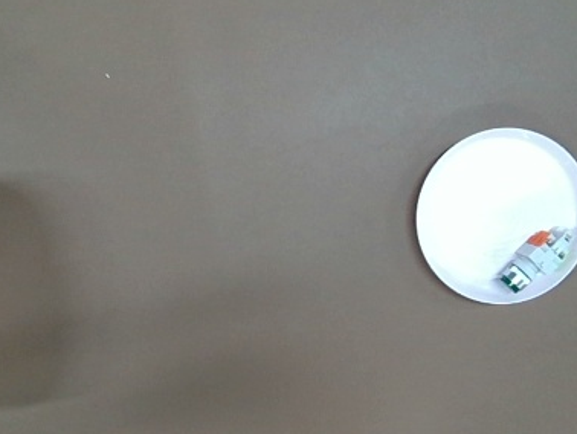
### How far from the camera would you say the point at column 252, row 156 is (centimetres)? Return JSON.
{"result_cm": 63.6}

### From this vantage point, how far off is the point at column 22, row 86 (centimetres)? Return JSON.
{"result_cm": 63.3}

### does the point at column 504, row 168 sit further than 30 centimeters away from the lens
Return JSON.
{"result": true}

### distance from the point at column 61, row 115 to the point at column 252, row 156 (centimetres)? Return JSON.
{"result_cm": 20.9}

